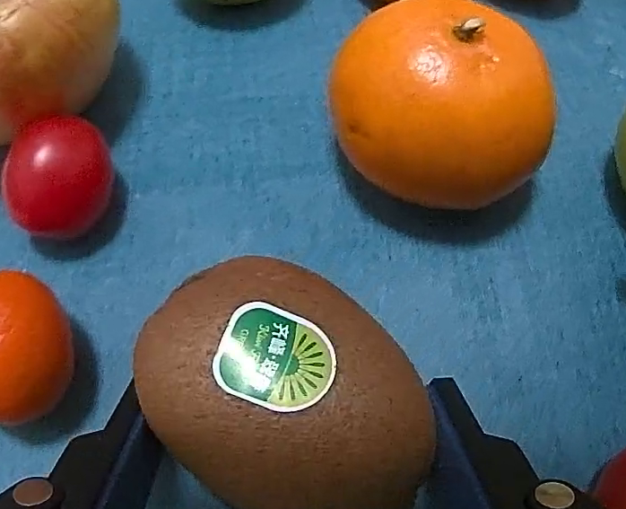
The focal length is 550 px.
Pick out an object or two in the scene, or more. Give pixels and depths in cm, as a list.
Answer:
- kiwi (286,392): 9.2 cm

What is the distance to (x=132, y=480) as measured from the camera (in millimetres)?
89

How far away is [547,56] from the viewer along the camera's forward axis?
18.6 centimetres

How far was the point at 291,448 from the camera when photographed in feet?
0.296

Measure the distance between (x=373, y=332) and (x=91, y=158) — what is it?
0.084 metres

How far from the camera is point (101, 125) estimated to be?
6.48 inches

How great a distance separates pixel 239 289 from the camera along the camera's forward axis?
0.336 ft

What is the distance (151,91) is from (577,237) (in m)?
0.142

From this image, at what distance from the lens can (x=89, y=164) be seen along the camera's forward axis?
0.434 feet

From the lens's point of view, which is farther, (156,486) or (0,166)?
(0,166)

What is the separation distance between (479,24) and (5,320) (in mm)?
126

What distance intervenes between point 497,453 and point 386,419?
21mm

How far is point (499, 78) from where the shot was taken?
118mm

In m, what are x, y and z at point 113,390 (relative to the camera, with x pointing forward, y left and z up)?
(0.128, 0.049, -0.034)

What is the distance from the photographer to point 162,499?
0.117 metres

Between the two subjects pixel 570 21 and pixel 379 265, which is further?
pixel 570 21

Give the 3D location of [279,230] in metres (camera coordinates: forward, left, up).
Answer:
(0.150, 0.009, 0.007)

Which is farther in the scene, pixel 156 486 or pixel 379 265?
pixel 379 265
